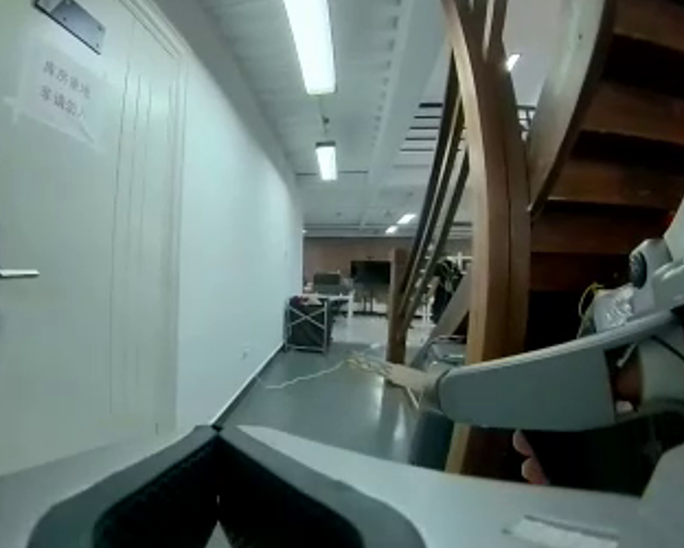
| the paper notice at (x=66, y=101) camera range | 23.8 in |
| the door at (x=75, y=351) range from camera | 27.5 in |
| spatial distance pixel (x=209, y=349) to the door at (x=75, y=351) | 39.7 in |
